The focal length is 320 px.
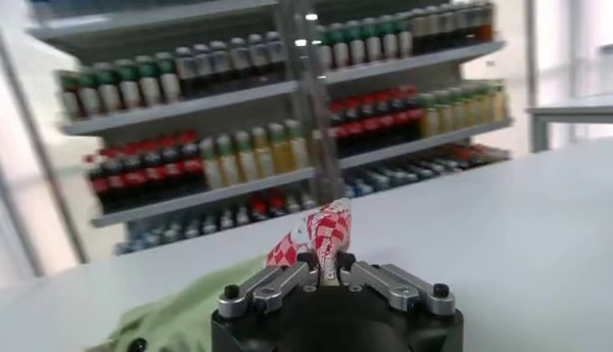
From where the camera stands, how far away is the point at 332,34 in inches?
50.54

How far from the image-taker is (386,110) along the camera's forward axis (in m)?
1.364

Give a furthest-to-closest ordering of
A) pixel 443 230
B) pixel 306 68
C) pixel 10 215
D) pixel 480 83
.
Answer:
1. pixel 10 215
2. pixel 480 83
3. pixel 306 68
4. pixel 443 230

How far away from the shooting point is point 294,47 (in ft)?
3.994

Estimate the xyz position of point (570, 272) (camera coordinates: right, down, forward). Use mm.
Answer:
(256, 88, 303)

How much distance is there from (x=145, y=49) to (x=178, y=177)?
0.630 meters

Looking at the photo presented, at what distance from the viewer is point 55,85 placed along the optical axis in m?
1.530

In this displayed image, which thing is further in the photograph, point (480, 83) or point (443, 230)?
point (480, 83)

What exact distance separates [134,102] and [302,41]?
2.177 ft

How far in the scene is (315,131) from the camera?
1221 millimetres

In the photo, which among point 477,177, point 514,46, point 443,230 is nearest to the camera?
point 443,230

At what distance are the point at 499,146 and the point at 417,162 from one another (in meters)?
0.872

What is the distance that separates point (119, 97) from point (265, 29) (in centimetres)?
67.9

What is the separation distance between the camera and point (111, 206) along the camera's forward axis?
3.975 feet

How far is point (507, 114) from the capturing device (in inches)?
58.18

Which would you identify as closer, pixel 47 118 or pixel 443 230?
pixel 443 230

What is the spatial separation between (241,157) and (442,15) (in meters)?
1.050

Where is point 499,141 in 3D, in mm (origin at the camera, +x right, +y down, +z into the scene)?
(1299, -270, 2114)

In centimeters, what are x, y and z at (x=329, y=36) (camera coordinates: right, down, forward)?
(9.1, -58.8, 128.3)

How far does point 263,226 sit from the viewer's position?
58.4 centimetres

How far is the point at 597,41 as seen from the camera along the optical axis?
7.034ft

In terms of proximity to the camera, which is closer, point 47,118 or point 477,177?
point 477,177

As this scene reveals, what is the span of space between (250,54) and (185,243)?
896 mm
